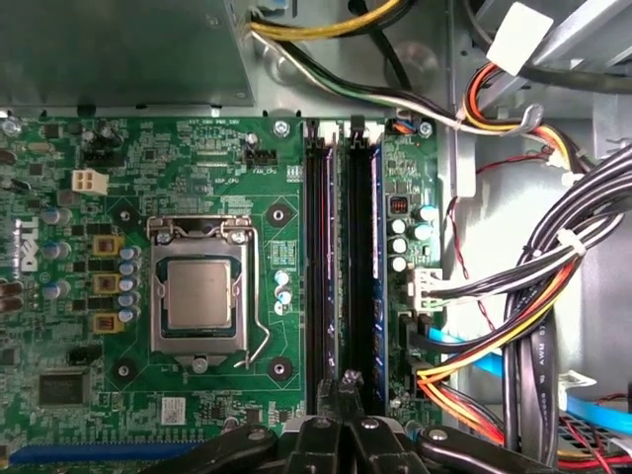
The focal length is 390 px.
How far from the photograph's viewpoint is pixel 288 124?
196 mm

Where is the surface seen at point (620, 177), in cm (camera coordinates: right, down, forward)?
(10.9, -2.3, 13.8)

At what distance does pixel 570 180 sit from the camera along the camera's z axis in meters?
0.162

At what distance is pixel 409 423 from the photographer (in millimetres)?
184

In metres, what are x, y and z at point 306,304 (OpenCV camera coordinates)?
(-0.004, 0.030, 0.192)

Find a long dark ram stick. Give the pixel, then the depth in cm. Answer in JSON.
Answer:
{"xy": [365, 246], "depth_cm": 18.6}

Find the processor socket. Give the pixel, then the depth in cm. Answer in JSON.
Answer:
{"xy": [197, 293], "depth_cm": 18.6}

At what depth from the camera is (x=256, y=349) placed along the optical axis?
0.190m

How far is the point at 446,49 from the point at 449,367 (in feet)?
0.541

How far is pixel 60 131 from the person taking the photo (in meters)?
0.192

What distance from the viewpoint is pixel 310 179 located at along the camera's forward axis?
19.3cm

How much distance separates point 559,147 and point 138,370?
0.721 feet

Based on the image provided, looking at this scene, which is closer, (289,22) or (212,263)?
(212,263)

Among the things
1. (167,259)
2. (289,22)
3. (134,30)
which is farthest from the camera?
(289,22)

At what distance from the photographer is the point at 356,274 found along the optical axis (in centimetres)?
19.0

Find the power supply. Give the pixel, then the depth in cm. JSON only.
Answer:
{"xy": [118, 44], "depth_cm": 14.4}

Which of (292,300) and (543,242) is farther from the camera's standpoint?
(292,300)

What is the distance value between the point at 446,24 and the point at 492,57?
9.0 centimetres

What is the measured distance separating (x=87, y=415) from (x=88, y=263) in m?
0.073

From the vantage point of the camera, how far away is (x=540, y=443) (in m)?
0.134
